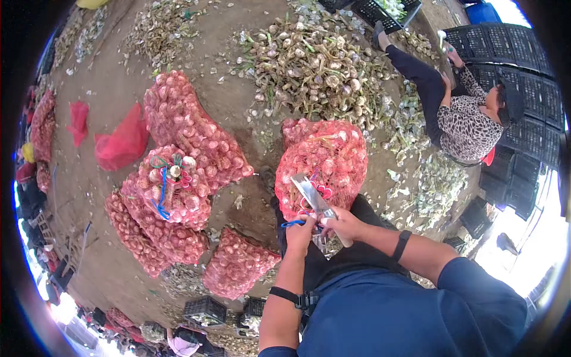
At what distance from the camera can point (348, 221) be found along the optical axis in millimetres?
440

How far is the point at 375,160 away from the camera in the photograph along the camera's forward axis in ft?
3.939

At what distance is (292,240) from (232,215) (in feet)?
2.727

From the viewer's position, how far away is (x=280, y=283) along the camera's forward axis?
376mm

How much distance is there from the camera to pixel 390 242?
372 millimetres

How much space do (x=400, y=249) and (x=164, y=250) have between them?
1.130 m

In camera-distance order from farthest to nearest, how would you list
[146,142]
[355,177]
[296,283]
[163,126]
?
[146,142], [163,126], [355,177], [296,283]

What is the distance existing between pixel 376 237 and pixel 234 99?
97.9 centimetres

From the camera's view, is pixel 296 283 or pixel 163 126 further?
pixel 163 126

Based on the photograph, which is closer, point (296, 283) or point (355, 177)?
point (296, 283)

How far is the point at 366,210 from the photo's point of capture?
70.4 centimetres

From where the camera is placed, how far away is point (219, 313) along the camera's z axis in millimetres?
1327

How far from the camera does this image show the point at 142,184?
21.11 inches

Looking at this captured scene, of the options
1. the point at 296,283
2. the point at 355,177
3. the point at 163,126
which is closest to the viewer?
the point at 296,283

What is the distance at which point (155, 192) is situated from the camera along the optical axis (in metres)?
0.556

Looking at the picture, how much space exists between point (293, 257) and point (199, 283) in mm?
1436

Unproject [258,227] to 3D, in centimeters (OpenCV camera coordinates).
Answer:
(-24.4, 35.2, 120.9)

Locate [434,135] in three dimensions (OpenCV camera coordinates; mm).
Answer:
(877, -252, 877)

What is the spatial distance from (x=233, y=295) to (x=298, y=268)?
1.174 m

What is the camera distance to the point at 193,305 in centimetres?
131.3

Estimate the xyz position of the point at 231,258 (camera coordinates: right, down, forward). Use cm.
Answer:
(-39.5, 52.3, 102.8)

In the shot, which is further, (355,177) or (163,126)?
(163,126)

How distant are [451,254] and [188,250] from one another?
1103mm
